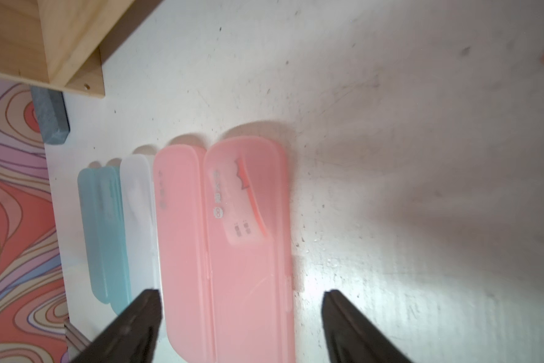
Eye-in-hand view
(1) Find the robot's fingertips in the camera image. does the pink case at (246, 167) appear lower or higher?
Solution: Higher
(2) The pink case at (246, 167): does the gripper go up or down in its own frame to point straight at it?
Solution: Up
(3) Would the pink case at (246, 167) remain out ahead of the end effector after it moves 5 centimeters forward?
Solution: Yes
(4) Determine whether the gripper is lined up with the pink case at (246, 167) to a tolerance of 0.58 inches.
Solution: No
